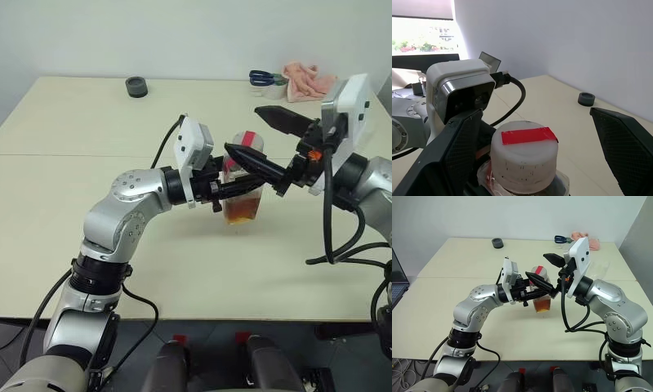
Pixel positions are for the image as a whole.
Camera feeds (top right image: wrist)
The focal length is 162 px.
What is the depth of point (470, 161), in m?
0.079
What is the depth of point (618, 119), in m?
0.077
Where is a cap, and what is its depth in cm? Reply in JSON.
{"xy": [525, 152], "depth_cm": 8.2}
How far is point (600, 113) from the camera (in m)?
0.092
